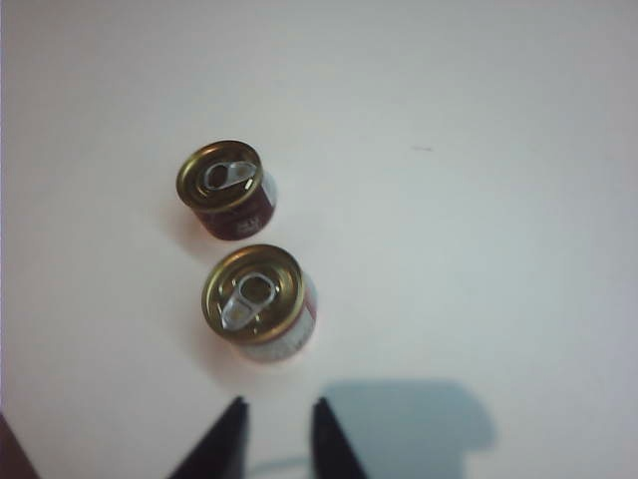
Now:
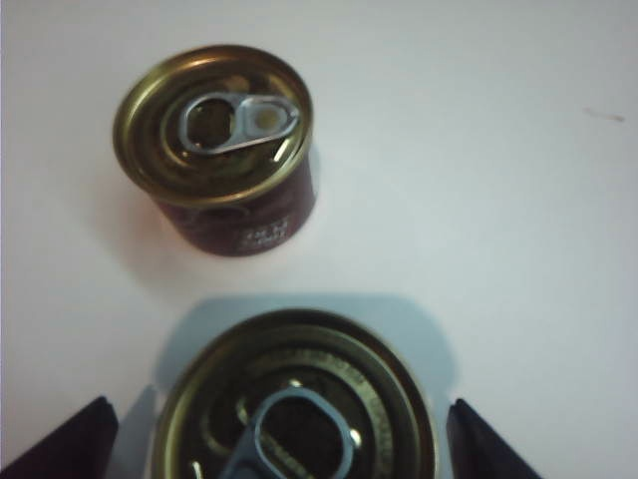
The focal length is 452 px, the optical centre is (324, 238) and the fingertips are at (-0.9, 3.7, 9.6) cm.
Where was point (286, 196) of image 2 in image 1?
[254, 204]
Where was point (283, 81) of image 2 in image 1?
[249, 153]
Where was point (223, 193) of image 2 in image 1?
[224, 204]
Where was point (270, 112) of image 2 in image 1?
[243, 168]
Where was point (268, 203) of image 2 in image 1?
[245, 208]
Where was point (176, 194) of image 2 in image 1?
[204, 207]
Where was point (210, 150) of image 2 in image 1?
[218, 187]
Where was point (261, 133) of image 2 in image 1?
[239, 177]
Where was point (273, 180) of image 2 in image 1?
[245, 196]
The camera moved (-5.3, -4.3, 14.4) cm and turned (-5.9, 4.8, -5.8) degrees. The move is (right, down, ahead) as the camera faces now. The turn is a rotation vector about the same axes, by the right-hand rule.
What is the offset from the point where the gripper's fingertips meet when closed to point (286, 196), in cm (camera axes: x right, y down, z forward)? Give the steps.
Match in image 1: (254, 204)
Lens distortion: small
With the camera's turn undone = (254, 204) rotated by (5.9, -4.8, 5.8) degrees = (220, 147)
Disparity in x = 220 - 286 = -66 px
Pixels from centre = 220 - 324 = -104 px
Depth = (focal length * move right - pixels from centre * move ahead) / disparity = (452 * (-5.3) - (-104) * 14.4) / (-66) = (-2395.6 - (-1497.6)) / (-66) = -898 / (-66) = 13.6 cm
Right of the camera = (x - centre x) * depth / focal length = (286 - 324) * 13.6 / 452 = -1.1 cm
Down from the camera = (y - centre y) * depth / focal length = (196 - 238) * 13.6 / 452 = -1.3 cm
From the fingertips = (right, down, depth) - fingertips = (-1.1, -1.3, 13.6) - (-0.9, 3.7, 9.6) = (-0.2, -5.0, 4.0) cm
Between the fingers? no
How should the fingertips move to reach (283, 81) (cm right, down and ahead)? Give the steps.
Match in image 1: (249, 153)
Lens distortion: small
With the camera's turn undone = (249, 153) rotated by (5.9, -4.8, 5.8) degrees = (219, 92)
Disparity in x = 219 - 283 = -64 px
Pixels from centre = 219 - 324 = -105 px
Depth = (focal length * move right - pixels from centre * move ahead) / disparity = (452 * (-5.3) - (-105) * 14.4) / (-64) = (-2395.6 - (-1512)) / (-64) = -883.6 / (-64) = 13.8 cm
Right of the camera = (x - centre x) * depth / focal length = (283 - 324) * 13.8 / 452 = -1.3 cm
Down from the camera = (y - centre y) * depth / focal length = (81 - 238) * 13.8 / 452 = -4.8 cm
From the fingertips = (right, down, depth) - fingertips = (-1.3, -4.8, 13.8) - (-0.9, 3.7, 9.6) = (-0.4, -8.5, 4.2) cm
Between the fingers? no
